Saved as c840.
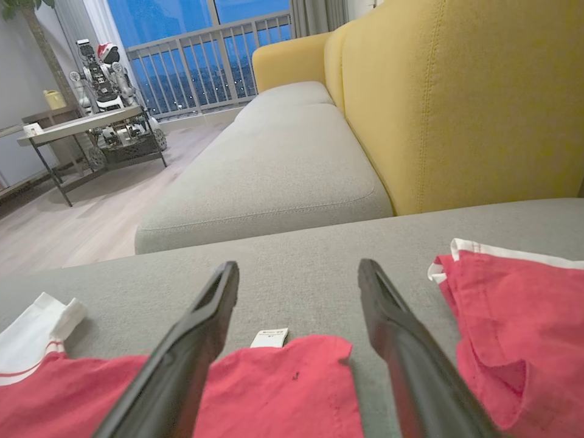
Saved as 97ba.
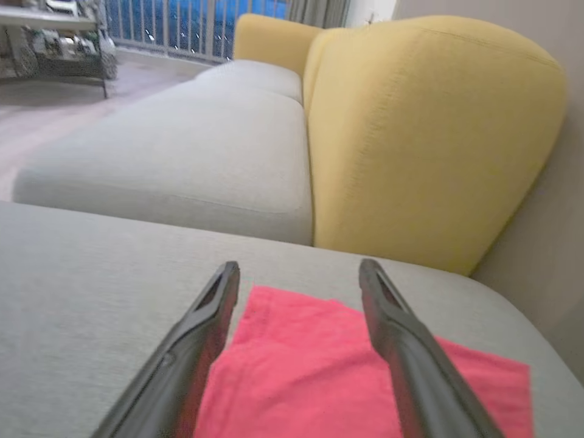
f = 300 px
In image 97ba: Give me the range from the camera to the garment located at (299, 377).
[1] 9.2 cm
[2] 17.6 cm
[2]
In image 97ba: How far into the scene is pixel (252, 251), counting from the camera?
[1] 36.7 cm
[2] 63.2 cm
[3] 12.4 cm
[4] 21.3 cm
[1]
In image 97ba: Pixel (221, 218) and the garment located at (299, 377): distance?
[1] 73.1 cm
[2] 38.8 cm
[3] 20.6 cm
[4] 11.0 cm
[2]
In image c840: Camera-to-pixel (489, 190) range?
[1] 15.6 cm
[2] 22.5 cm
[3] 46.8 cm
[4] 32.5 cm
[3]
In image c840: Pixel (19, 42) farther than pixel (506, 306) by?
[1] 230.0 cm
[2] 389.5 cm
[1]
